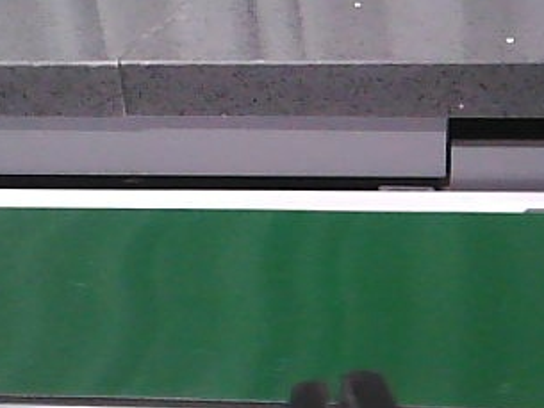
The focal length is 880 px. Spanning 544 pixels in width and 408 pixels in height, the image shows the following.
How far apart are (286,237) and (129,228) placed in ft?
0.251

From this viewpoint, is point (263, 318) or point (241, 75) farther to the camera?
point (241, 75)

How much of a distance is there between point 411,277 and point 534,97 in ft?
0.776

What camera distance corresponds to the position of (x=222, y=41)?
62.8 centimetres

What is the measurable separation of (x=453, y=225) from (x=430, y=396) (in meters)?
0.127

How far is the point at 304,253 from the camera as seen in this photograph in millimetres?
393

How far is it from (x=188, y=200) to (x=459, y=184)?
190 millimetres

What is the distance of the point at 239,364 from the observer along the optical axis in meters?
0.323

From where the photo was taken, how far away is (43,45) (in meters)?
0.642

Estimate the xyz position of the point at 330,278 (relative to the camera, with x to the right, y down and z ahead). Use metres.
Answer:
(0.025, 0.032, 0.373)

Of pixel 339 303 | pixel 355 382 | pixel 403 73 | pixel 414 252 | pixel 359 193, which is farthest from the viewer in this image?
pixel 359 193

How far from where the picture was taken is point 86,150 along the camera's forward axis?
2.079 ft

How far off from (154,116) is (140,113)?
0.034ft

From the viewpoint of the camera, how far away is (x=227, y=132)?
0.612 meters

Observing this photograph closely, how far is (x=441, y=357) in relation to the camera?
1.040 feet

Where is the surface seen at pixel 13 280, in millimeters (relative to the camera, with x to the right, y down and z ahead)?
(-111, 33, 388)

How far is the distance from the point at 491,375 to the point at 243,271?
0.400 feet

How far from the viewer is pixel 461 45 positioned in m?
0.587

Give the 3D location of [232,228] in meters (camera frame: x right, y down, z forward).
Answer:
(-0.018, 0.012, 0.418)

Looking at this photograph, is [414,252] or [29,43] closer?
[414,252]

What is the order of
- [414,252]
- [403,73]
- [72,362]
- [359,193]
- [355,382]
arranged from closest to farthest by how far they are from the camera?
[355,382]
[72,362]
[414,252]
[403,73]
[359,193]

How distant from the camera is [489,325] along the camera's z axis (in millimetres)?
333

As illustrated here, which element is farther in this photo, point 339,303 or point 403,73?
point 403,73
